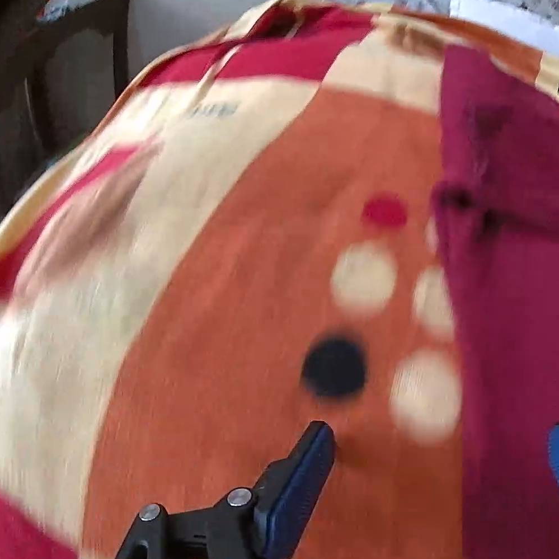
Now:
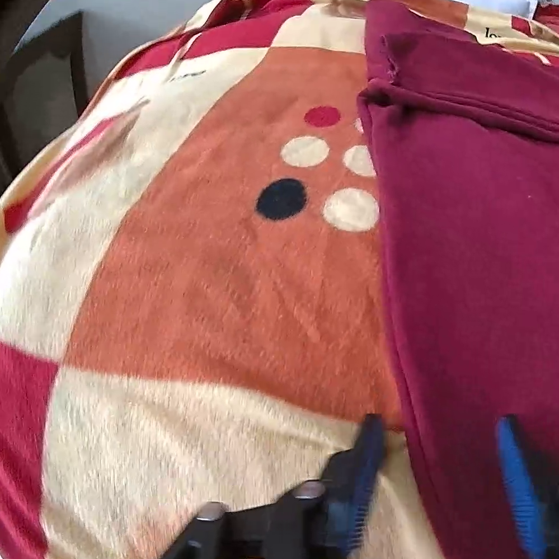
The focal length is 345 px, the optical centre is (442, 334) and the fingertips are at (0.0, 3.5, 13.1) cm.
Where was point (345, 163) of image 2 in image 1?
[416, 305]
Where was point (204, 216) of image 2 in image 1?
[229, 385]
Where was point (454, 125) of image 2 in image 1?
[543, 247]
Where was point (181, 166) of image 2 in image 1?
[195, 283]
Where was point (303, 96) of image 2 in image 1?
[359, 173]
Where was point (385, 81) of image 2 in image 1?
[469, 176]
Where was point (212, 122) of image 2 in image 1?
[237, 206]
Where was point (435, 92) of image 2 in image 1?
[526, 198]
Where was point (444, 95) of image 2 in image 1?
[535, 204]
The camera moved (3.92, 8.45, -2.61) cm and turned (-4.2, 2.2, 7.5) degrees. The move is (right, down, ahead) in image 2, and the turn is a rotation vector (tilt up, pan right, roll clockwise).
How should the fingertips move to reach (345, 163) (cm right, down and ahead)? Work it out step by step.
Same point in image 1: (416, 305)
Lens distortion: too large to triangulate
Estimated depth: about 19.1 cm
Right of the camera: about -6.1 cm
Down from the camera: about -10.7 cm
Offset = (right, down, depth) - fingertips = (-6.1, -10.7, 19.1) - (0.0, 3.5, 13.1) = (-6.1, -14.2, 6.0) cm
Between the fingers? no
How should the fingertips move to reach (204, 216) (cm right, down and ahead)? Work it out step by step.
Same point in image 1: (229, 385)
Lens distortion: too large to triangulate
Estimated depth: about 14.1 cm
Right of the camera: about -12.4 cm
Down from the camera: about -6.1 cm
Offset = (right, down, depth) - fingertips = (-12.4, -6.1, 14.1) - (0.0, 3.5, 13.1) = (-12.4, -9.6, 1.0) cm
Between the fingers? no
